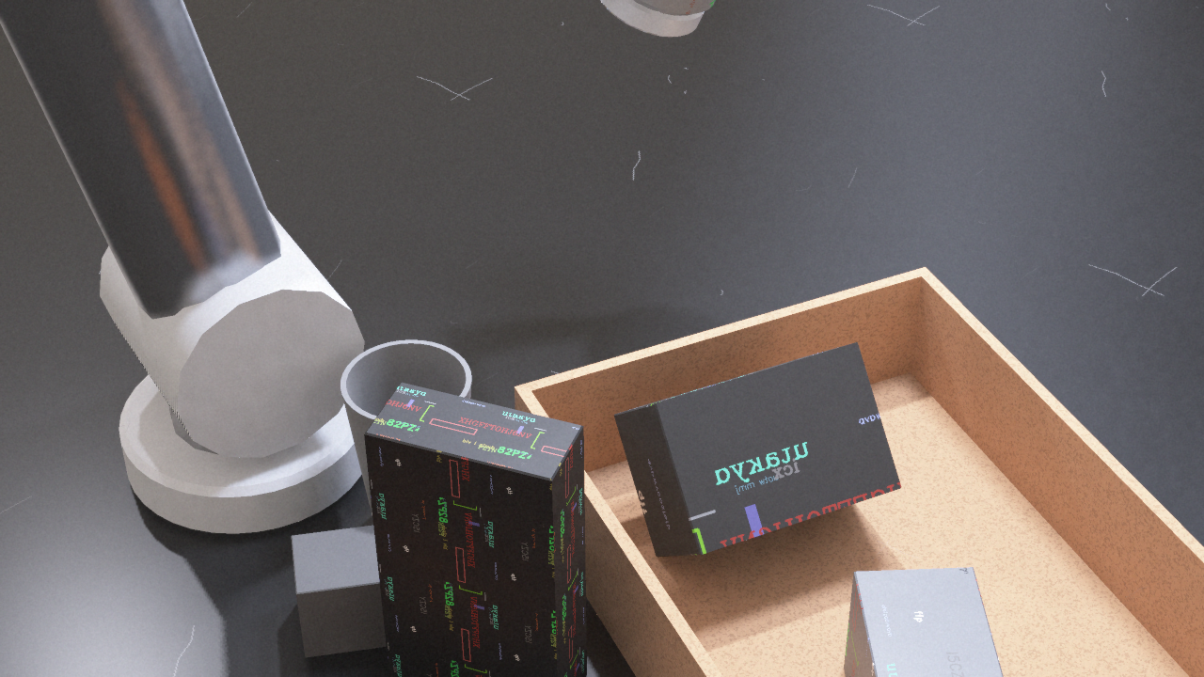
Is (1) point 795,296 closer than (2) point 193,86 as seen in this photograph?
No

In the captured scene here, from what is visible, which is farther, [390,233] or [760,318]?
[390,233]

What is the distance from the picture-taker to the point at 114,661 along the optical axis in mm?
1014

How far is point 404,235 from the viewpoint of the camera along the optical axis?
1.31m

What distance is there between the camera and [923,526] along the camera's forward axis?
3.561 ft

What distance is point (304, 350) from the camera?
3.414 feet

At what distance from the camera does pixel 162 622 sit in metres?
1.03

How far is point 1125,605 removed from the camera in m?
1.04

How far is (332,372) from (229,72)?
48.7 cm

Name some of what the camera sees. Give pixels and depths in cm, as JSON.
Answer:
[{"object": "block", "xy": [338, 590], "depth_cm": 98.9}]

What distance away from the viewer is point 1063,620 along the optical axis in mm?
1030

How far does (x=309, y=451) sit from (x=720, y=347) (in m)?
0.23

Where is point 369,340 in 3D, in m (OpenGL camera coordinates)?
(-0.144, -0.001, -1.221)

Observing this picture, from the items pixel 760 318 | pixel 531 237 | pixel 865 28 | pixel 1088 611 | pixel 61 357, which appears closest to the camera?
pixel 1088 611

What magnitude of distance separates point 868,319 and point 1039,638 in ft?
0.73

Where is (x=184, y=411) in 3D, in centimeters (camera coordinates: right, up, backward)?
(-21.6, -3.8, -102.0)

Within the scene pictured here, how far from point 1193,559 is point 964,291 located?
12.84 inches

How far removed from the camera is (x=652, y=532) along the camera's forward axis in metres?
1.06
